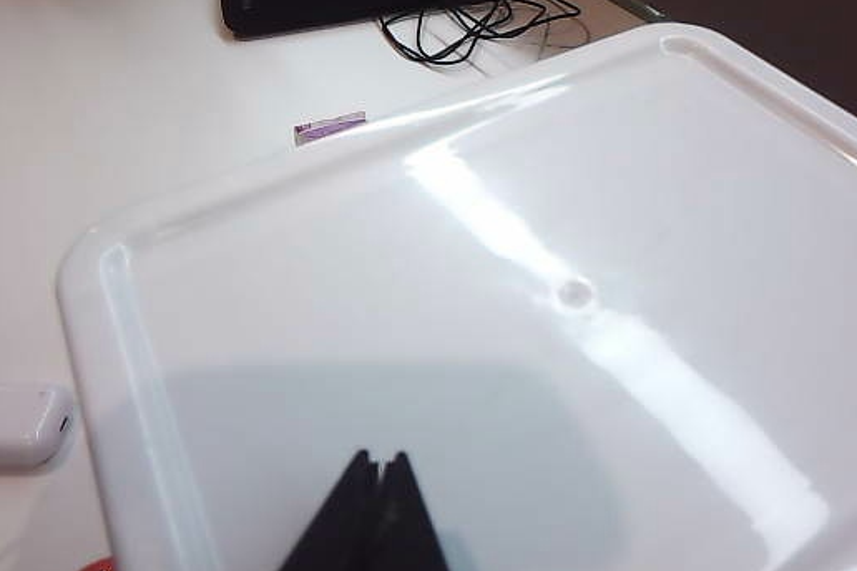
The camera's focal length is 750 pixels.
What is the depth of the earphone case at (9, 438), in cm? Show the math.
Physical size ≈ 4.4 cm
Endpoints: (9, 385), (9, 472)
Apparent size = 472 - 385 = 87 px
Distance from the camera = focal length · physical size / apparent size = 750 · 4.4 / 87 = 37.9 cm
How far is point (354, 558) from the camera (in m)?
0.082
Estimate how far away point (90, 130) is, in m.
0.600
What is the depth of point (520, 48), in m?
0.663
